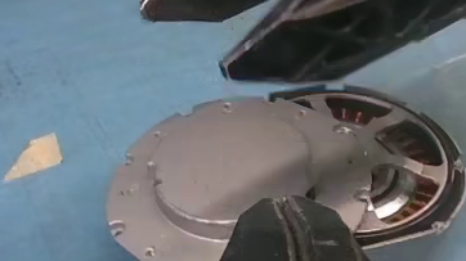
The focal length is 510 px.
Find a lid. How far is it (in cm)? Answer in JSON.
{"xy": [223, 170], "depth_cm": 17.4}
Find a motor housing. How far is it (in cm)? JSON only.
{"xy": [410, 203], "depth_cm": 18.1}
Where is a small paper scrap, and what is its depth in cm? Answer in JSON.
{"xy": [32, 156], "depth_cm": 25.1}
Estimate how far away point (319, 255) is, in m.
0.07
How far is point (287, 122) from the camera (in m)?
0.19
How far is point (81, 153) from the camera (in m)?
0.25
